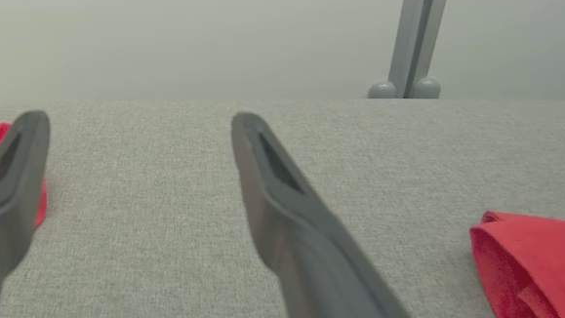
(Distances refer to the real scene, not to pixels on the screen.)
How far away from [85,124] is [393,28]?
0.49 meters

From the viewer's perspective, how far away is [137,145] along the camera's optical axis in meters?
0.39

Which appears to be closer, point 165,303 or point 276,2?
point 165,303

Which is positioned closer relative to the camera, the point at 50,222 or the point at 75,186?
the point at 50,222

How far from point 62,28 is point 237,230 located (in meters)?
0.53

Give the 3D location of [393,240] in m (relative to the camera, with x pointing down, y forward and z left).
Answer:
(0.048, 0.322, -0.064)

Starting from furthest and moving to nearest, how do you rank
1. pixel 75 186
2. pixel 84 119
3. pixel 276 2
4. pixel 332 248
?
pixel 276 2 > pixel 84 119 > pixel 75 186 > pixel 332 248

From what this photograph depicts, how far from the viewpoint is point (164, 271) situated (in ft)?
0.93

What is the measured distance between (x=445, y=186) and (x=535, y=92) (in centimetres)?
55.7

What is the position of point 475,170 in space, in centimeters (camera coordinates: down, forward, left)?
(0.6, 39.2, -13.5)

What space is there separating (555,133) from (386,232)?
0.21 m

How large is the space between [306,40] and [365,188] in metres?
0.42

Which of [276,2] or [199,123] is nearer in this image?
[199,123]

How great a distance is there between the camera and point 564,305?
25.8 cm

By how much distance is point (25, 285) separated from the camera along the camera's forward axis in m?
0.26

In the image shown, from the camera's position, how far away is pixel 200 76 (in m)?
0.74

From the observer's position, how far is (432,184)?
37.2 cm

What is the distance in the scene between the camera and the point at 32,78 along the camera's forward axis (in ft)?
2.34

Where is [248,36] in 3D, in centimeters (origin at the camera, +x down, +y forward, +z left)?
(-18.4, 71.3, 4.8)

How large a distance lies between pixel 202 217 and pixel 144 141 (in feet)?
0.36

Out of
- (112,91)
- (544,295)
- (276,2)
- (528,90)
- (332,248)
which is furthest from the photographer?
(528,90)

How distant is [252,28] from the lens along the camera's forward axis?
707 mm

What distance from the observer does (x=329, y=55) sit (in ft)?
2.45
